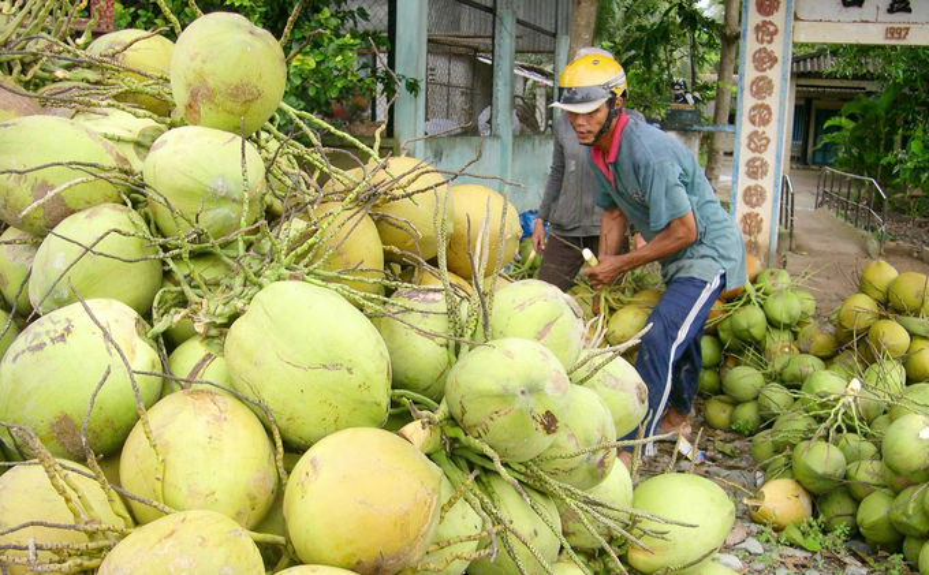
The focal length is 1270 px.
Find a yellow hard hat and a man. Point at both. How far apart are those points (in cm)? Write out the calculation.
Yellow hard hat: pixel (589, 83), depth ≈ 444.9 cm
Man: pixel (667, 231), depth ≈ 444.6 cm
Offset across the image ≈ 58.3 cm
Depth offset = 444.9 − 444.6 = 0.3 cm
Distance = √(offset across the image² + depth offset²) = √(58.3² + 0.3²) = 58.3 cm
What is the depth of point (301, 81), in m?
5.672
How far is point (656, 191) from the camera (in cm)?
435.7
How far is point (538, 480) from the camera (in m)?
2.731
